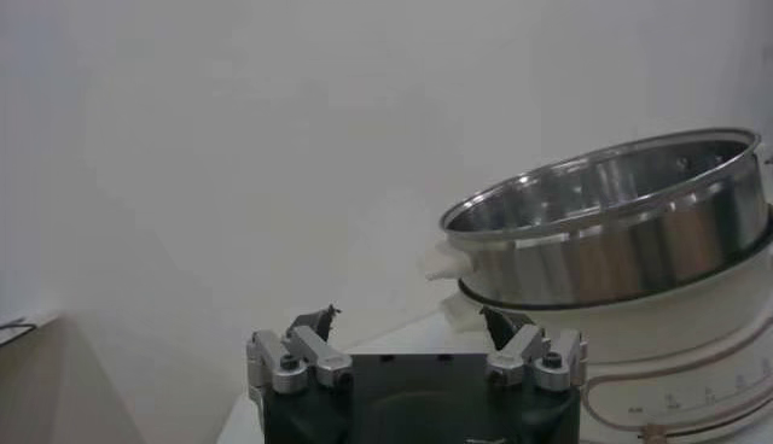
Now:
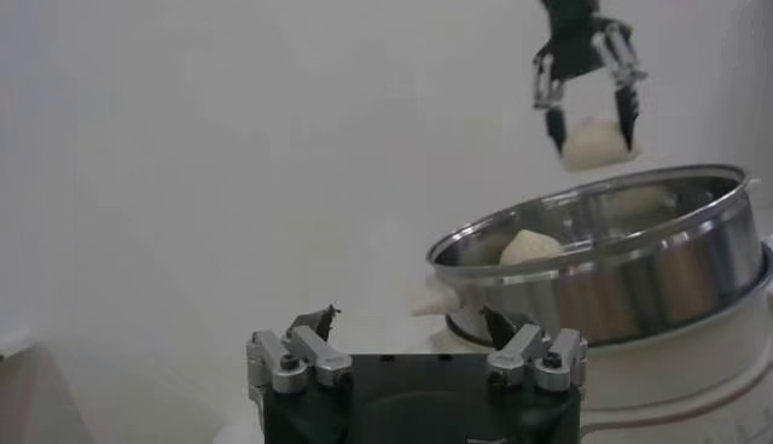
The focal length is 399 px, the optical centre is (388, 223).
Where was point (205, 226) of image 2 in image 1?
[219, 198]
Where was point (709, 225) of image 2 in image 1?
[717, 186]
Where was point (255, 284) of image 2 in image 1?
[269, 254]
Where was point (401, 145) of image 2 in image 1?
[409, 114]
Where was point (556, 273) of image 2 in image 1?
[566, 236]
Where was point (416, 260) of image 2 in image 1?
[425, 228]
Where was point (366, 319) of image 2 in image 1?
[377, 286]
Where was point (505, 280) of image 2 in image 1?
[516, 244]
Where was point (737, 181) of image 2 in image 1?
[746, 144]
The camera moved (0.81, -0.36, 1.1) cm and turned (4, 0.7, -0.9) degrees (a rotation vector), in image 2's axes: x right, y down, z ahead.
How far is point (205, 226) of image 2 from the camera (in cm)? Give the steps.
In image 1: (219, 198)
Lens distortion: small
With the camera's turn undone = (219, 198) rotated by (-4, -0.7, 0.9) degrees = (214, 223)
Disparity in x = 214 - 205 = 9 px, too small to triangulate
Depth ≈ 65.6 cm
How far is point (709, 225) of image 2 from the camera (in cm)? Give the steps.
In image 1: (717, 186)
Lens distortion: small
With the camera's turn undone = (717, 186) rotated by (-4, -0.7, 0.9) degrees = (708, 219)
Disparity in y = 219 - 225 = -6 px, too small to triangulate
Depth ≈ 26.3 cm
